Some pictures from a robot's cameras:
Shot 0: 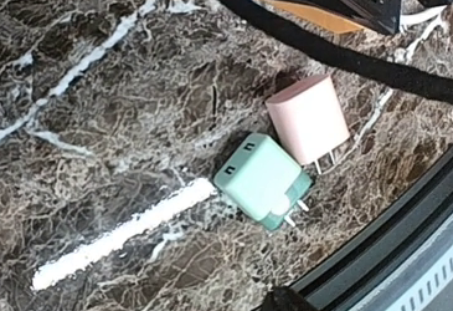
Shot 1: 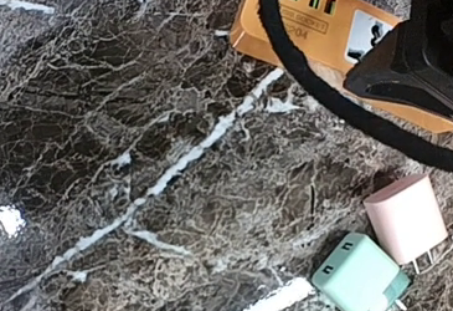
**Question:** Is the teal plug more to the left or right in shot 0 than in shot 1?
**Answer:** left

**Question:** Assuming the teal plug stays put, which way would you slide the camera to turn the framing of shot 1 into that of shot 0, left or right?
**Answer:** right

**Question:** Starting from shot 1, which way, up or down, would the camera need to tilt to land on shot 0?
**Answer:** down

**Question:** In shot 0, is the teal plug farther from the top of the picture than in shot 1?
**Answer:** no

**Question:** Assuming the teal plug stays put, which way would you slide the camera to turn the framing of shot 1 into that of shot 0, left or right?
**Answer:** right

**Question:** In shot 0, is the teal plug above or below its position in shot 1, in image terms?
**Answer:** above

